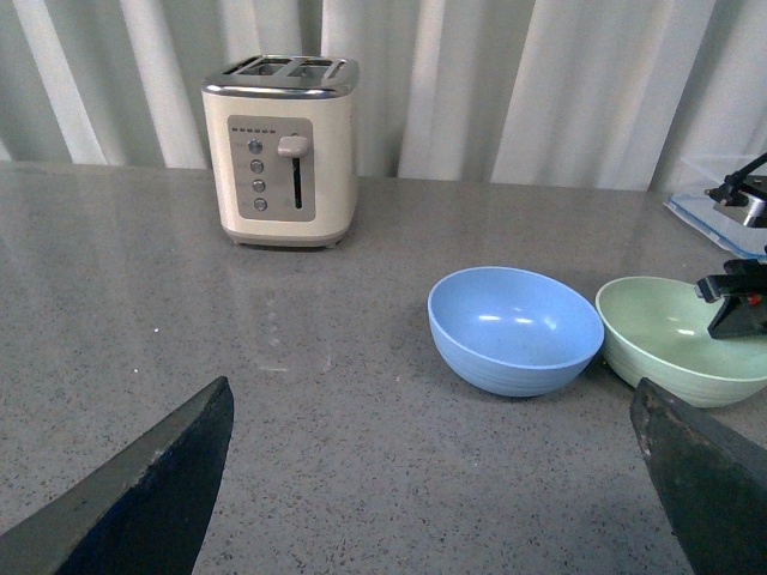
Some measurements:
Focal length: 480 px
What's the minimum gripper opening that fits around the blue bowl at (515, 332)? 127 millimetres
